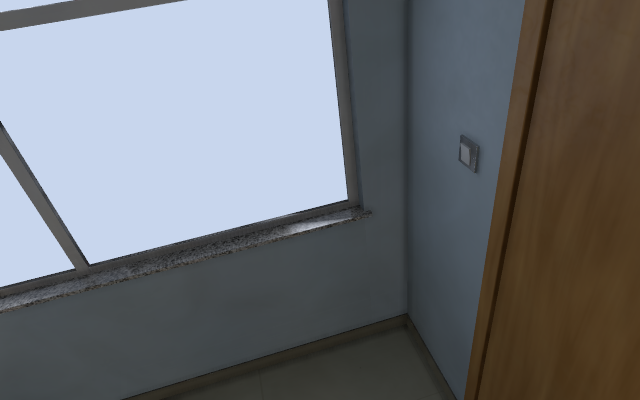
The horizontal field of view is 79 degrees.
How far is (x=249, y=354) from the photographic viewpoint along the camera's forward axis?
1.957 metres

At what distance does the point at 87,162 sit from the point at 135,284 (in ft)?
1.704

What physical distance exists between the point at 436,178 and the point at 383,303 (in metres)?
0.892

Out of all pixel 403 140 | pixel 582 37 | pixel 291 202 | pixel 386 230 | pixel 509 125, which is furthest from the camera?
pixel 386 230

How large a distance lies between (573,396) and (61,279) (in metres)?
1.733

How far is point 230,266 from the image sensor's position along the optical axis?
5.363ft

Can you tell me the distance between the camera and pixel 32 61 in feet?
3.782

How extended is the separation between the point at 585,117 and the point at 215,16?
1.042 meters

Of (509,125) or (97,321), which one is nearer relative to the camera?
(509,125)

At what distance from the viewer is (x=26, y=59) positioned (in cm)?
114.7

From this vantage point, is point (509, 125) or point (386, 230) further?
point (386, 230)

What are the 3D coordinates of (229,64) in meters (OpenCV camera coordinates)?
(-0.301, -0.450, 1.295)

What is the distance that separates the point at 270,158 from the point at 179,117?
359mm

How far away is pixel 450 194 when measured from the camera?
129.4cm

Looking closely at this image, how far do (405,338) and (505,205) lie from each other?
1.321 m

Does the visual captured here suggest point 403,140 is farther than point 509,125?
Yes

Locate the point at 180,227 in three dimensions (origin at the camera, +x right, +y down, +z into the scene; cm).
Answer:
(-56.3, 11.1, 157.1)

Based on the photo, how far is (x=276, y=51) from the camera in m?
1.311

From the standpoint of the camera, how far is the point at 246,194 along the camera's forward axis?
5.146 ft

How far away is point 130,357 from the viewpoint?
1.762m

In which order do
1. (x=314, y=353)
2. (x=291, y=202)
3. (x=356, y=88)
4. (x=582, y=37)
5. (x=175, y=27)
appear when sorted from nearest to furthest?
(x=582, y=37) → (x=175, y=27) → (x=356, y=88) → (x=291, y=202) → (x=314, y=353)

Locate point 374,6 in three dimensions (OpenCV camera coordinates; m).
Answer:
(0.173, -0.614, 1.236)

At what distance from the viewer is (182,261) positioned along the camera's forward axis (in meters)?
1.540
